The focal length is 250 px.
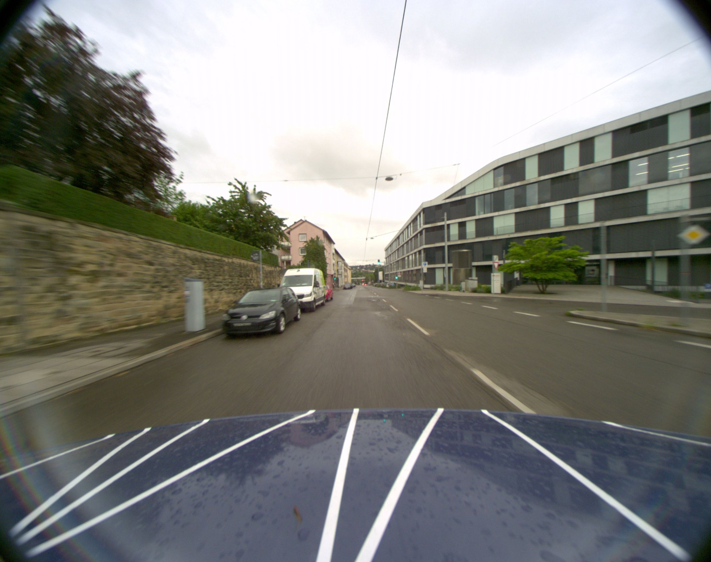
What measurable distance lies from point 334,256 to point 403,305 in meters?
52.2

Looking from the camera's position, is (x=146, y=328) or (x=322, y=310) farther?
(x=322, y=310)

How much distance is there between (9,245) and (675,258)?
44.9m

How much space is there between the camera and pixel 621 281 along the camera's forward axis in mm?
26223

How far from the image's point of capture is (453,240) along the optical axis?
4176 centimetres

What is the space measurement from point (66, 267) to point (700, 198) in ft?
149

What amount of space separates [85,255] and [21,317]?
2.11 m

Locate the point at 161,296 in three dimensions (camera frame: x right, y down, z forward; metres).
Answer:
(-7.35, 0.47, 9.42)

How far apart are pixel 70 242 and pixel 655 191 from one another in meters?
44.6

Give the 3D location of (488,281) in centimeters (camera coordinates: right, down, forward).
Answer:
(2011, -28, 3818)

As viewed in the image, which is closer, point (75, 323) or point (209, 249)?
point (75, 323)

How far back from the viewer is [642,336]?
7.55 m

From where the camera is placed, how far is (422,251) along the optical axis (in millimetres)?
47943

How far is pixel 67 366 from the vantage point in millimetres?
5028

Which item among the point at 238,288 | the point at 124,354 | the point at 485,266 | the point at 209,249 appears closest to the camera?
the point at 124,354

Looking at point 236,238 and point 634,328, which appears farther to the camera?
point 236,238

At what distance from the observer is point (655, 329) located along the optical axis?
26.4 feet

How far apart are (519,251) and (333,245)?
45.9m

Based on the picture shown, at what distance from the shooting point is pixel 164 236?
10324mm

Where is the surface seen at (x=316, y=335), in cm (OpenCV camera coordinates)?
(-128, 164, 792)

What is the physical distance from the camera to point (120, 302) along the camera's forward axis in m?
7.74

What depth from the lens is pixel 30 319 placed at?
5.68 m

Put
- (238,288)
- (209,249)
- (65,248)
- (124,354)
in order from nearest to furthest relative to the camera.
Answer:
1. (124,354)
2. (65,248)
3. (209,249)
4. (238,288)
